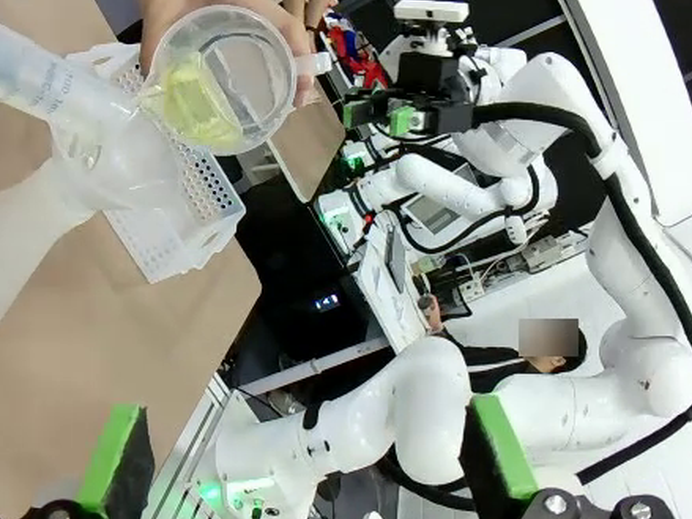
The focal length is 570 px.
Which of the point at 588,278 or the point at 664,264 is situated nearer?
the point at 664,264

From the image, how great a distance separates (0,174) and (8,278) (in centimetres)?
18.4

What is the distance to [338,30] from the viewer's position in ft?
12.009

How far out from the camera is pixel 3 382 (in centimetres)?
40.3

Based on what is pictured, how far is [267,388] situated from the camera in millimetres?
2095

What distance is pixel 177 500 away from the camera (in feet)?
2.357

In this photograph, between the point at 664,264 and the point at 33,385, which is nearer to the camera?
the point at 33,385

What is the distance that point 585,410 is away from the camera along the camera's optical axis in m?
0.697

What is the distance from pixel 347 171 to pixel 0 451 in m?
2.088

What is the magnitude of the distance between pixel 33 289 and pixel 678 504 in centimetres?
269.1

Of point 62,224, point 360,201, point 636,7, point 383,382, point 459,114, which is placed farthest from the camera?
point 636,7

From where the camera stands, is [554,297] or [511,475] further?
[554,297]

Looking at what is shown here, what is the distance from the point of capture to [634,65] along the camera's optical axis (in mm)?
3798

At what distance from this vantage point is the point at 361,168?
246.1cm

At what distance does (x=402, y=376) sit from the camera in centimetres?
78.3

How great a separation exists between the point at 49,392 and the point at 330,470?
1.525ft

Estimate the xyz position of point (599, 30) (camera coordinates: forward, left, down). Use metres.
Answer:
(3.745, -1.913, -1.689)

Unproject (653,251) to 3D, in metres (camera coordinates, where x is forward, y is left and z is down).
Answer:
(0.620, -0.371, -0.009)

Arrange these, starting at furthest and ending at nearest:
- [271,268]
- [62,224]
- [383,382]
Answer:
1. [271,268]
2. [383,382]
3. [62,224]

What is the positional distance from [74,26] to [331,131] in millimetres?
1691

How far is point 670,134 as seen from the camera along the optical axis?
3934 mm

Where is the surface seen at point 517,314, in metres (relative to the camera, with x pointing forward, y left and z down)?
(4.207, -1.310, 0.418)

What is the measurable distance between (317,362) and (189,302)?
1.380m
